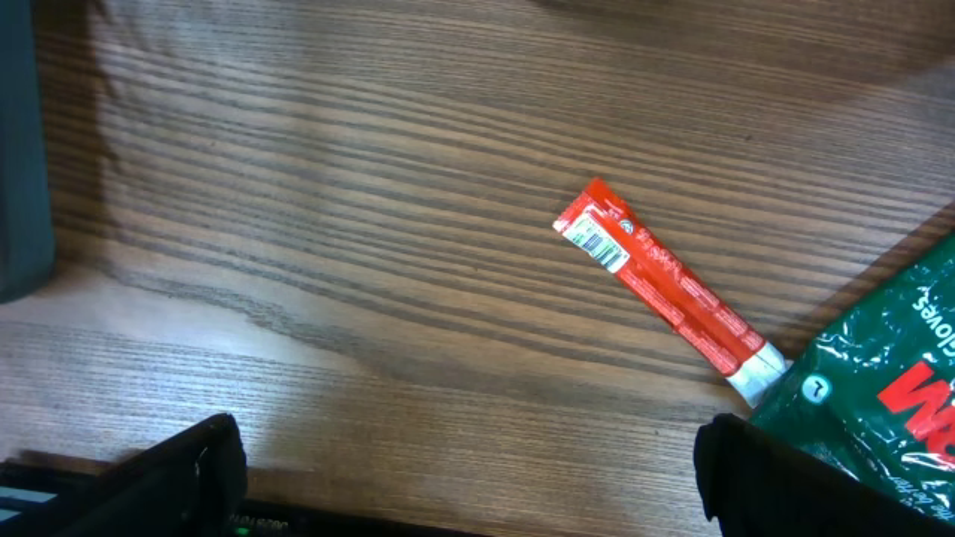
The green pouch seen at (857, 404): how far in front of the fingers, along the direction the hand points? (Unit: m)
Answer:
0.122m
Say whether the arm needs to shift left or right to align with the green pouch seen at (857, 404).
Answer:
Right
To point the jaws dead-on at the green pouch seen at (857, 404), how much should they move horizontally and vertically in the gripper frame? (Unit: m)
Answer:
0.197m to the right and 0.100m down
